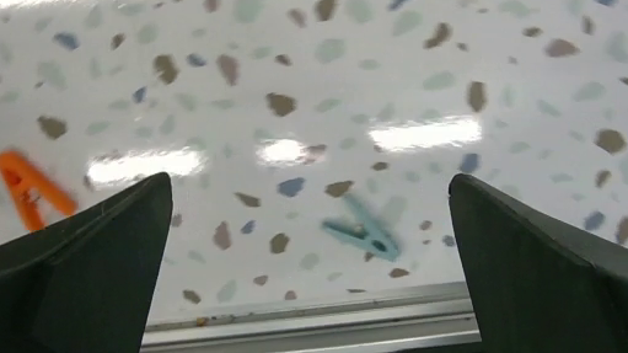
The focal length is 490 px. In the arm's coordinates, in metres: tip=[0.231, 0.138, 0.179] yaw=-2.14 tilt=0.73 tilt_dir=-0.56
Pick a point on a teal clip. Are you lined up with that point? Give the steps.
Teal clip: pixel (369, 237)
Spot straight below the gripper: (315, 117)
Error right in the image: about 0.036 m
Error up in the image: about -0.082 m
Image right, in the arm's axes = (cos(yaw), sin(yaw)) = (cos(-2.14), sin(-2.14)) = (-0.539, -0.842)
Image up, in the arm's axes = (-sin(yaw), cos(yaw)) = (0.842, -0.539)
Move = error right * image right + error up * image up = 0.036 * (-0.539, -0.842) + (-0.082) * (0.842, -0.539) = (-0.088, 0.014) m
New position = tip + move = (0.231, 0.138) + (-0.088, 0.014) = (0.143, 0.152) m
Length of the move = sqrt((-0.088)^2 + 0.014^2) = 0.089 m
Lined up (within 0.02 m)? 0.089 >= 0.02, so no
